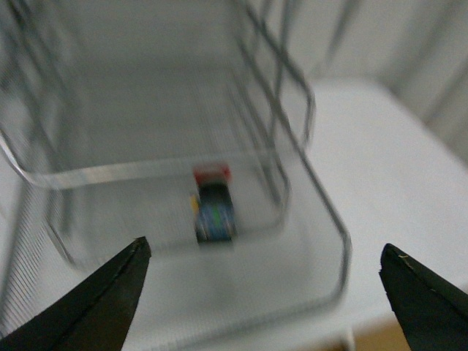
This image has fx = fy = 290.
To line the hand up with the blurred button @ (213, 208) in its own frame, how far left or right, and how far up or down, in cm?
left 2.7 cm, down 9.1 cm

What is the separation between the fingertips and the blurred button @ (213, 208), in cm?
17.5 cm

